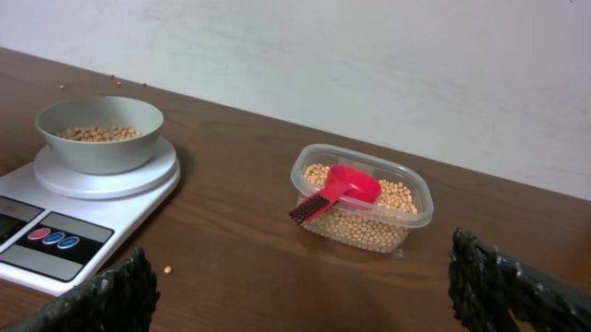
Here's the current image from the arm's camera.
How much distance separates the camera from the spot at (x=537, y=278) (m)? Roughly is fine.
Answer:
Close to 0.06m.
Please estimate how far the spot at (x=299, y=84) lies from the spot at (x=145, y=72). (in m) Roughly is fine.
Answer:
They're about 0.33m apart.
Which sits closer to the camera, the spot at (x=165, y=180) or the spot at (x=294, y=50), in this frame?
Answer:
The closer one is the spot at (x=165, y=180).
How far are the spot at (x=165, y=180) and the spot at (x=413, y=37) from each other (m)? Roughly is fine.
Answer:
Roughly 0.45m.
